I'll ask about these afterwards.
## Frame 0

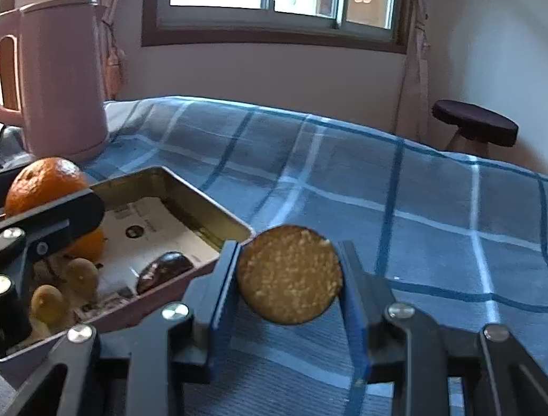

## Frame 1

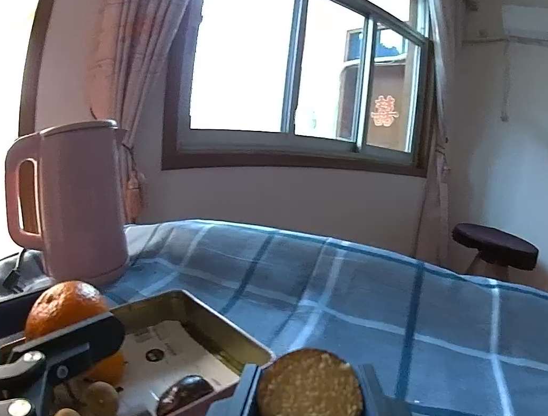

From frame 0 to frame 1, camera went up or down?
up
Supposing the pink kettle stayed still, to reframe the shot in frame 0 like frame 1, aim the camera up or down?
up
